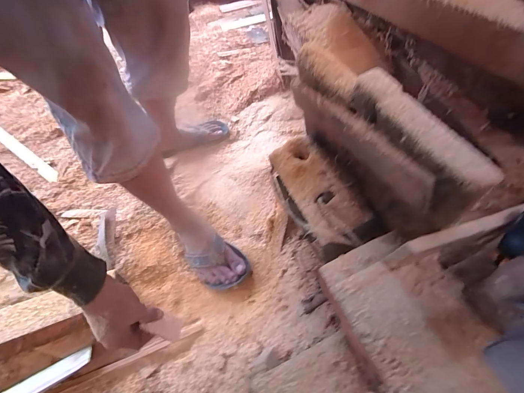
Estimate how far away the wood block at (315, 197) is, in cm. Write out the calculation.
Edge pixels: (276, 148), (357, 246)
True size: about 17.8 cm
Apparent size = sqrt((357 - 276)^2 + (246 - 148)^2) = 127 px
Focal length: about 260 px
Depth = focal length * true size / apparent size = 260 * 17.8 / 127 = 36.4 cm
